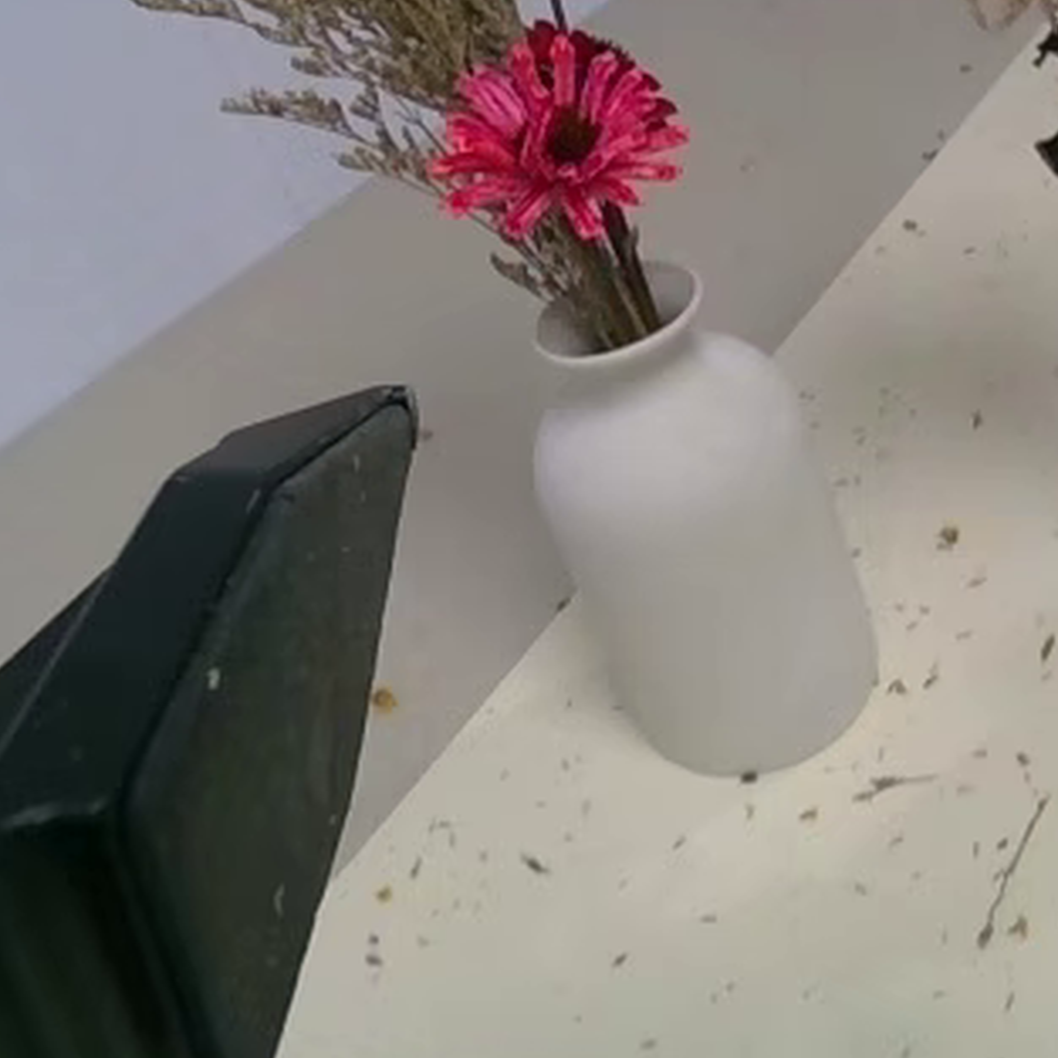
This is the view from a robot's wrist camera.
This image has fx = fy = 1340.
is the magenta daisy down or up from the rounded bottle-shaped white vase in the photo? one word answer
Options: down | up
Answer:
up
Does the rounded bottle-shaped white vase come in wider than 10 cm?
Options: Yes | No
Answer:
No
